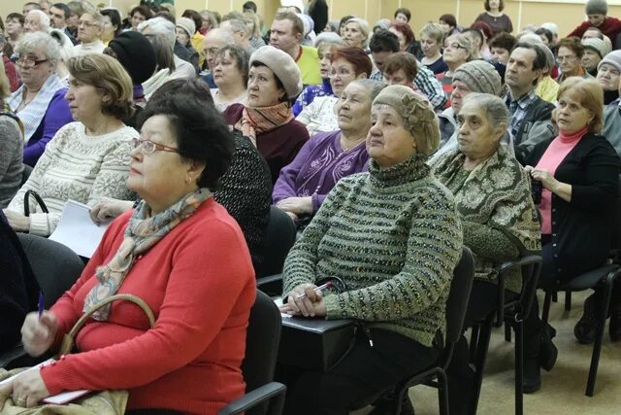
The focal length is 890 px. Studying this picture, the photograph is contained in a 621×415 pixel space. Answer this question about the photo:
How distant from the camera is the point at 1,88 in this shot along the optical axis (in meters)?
3.86

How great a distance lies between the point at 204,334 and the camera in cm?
187

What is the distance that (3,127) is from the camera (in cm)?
363

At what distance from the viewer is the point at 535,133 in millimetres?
4812

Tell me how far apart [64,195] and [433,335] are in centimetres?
162

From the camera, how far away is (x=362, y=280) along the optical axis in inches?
103

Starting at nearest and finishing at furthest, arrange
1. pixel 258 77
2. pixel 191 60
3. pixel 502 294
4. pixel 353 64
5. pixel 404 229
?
pixel 404 229 < pixel 502 294 < pixel 258 77 < pixel 353 64 < pixel 191 60

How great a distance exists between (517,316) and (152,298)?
6.12 feet

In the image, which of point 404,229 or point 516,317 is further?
point 516,317

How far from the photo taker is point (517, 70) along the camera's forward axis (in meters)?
5.19

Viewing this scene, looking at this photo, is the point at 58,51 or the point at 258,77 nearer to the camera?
the point at 258,77

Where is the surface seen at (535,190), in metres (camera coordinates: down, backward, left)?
(-0.07, -3.91, -0.98)

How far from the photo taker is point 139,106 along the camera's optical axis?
13.3ft

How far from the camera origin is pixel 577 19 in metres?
14.5

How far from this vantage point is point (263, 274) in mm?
3078

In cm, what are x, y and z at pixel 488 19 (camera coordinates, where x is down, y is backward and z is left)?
(-255, -1217, -243)

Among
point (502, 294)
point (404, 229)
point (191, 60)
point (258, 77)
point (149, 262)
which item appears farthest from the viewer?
point (191, 60)

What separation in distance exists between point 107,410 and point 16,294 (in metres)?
0.49

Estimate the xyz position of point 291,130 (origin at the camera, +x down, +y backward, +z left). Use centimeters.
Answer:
(-36, -418, 9)

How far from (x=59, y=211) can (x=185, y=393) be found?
68.1 inches

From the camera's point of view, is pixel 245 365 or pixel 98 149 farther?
pixel 98 149

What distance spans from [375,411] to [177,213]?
1122mm

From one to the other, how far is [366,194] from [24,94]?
321cm
